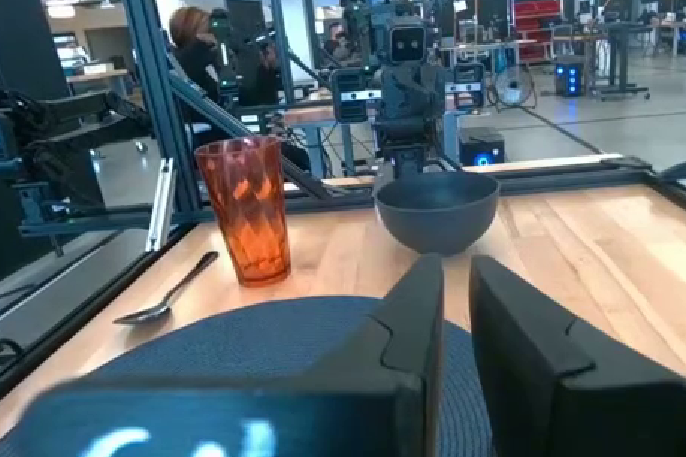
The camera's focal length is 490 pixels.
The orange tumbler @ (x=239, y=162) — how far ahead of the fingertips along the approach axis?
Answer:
about 40 cm
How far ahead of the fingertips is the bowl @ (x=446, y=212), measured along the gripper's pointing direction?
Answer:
about 39 cm
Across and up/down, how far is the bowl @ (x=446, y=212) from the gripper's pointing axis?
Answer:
right 3 cm, down 14 cm
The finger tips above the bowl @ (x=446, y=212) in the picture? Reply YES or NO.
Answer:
NO
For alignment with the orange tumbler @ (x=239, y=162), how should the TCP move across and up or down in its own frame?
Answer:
left 19 cm, down 9 cm
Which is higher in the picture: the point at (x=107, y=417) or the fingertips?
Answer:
the fingertips
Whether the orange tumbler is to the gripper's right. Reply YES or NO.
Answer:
NO
